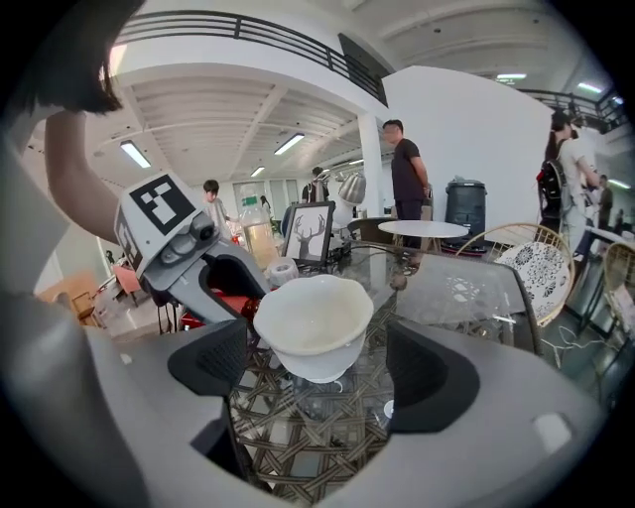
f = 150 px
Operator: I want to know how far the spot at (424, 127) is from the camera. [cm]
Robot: 195.5 cm or so.
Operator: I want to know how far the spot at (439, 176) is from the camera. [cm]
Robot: 205.3 cm or so.
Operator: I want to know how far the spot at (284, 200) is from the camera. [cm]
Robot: 512.3 cm or so.
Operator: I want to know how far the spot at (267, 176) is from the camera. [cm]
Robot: 477.0 cm or so.
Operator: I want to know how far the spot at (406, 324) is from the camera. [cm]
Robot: 6.9 cm or so.
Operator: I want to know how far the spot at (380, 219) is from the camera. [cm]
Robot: 107.9 cm or so.
